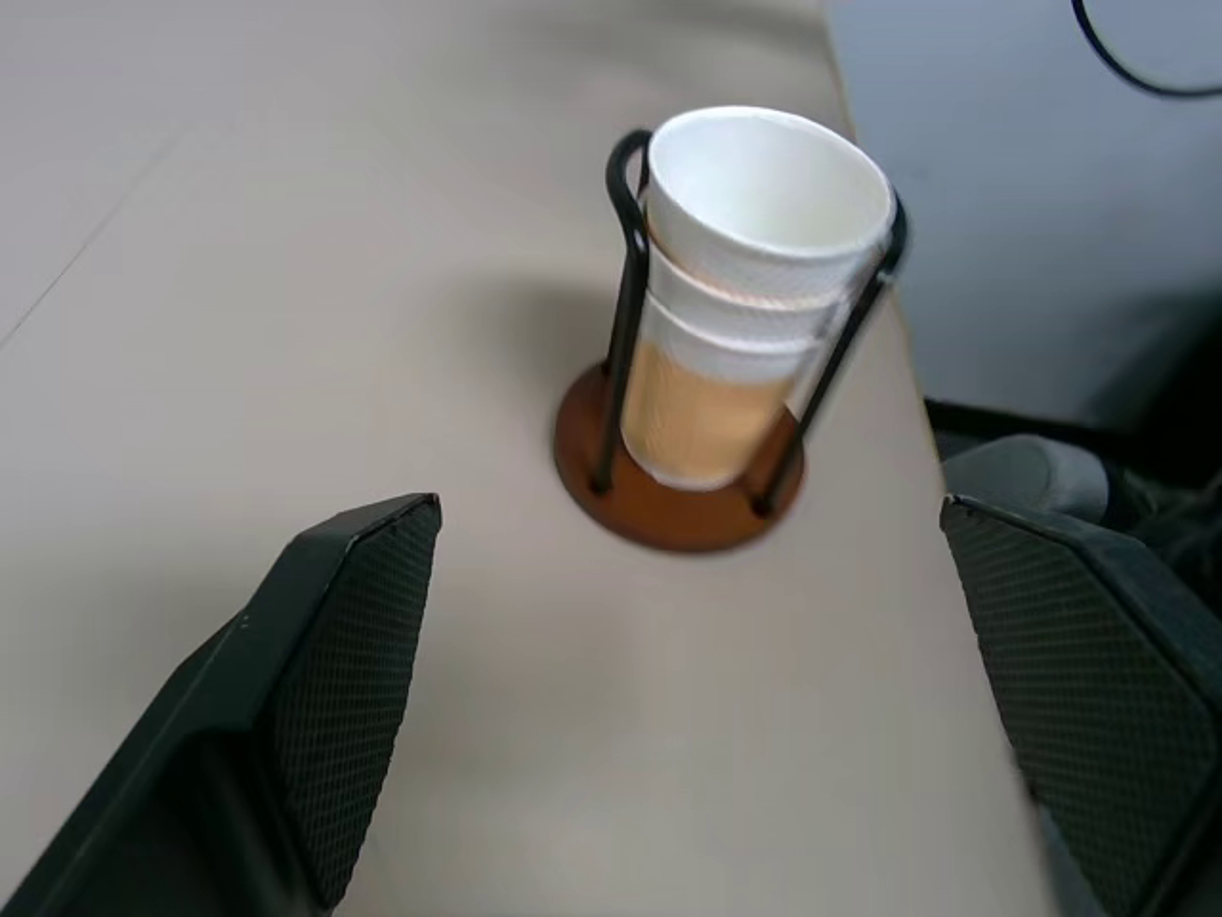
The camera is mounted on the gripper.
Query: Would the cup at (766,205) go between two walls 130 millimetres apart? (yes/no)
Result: Yes.
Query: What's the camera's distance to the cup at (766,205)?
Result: 243 millimetres from the camera.
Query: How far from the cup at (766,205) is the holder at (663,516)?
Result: Best guess: 119 millimetres.
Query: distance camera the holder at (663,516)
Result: It's roughly 292 millimetres from the lens.
